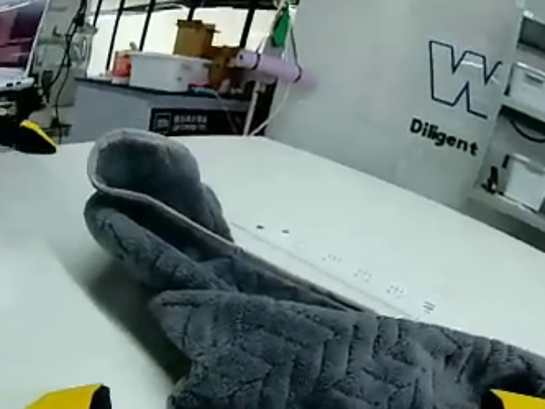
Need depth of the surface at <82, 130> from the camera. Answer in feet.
~8.2 feet

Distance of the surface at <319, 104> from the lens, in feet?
~9.3 feet

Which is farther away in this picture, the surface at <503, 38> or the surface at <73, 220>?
The surface at <503, 38>

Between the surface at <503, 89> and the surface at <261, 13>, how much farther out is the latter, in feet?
~7.1 feet

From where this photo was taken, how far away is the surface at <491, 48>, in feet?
~7.0 feet

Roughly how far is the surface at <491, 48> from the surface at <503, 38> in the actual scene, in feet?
~0.5 feet

